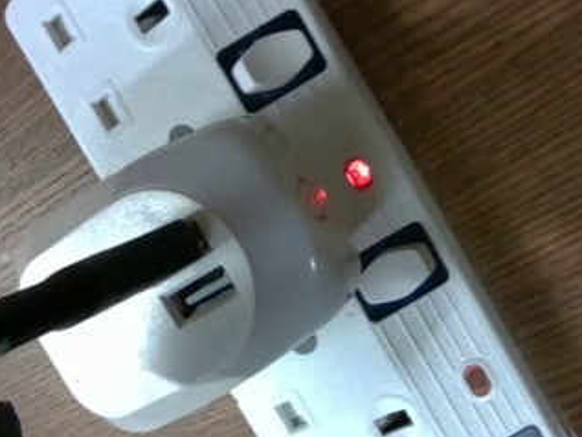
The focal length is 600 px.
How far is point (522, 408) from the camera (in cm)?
13.5
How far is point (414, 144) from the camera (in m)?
0.15
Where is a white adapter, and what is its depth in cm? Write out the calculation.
Pixel: (156, 355)
Opposite edges: (52, 357), (315, 189)
Size in the image = √((315 - 52)² + (357 - 189)²) = 312 px
Actual size ≈ 6.3 cm
Distance from the camera = focal length · actual size / size in the image = 600 · 6.3 / 312 = 12.1 cm
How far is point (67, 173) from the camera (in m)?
0.18
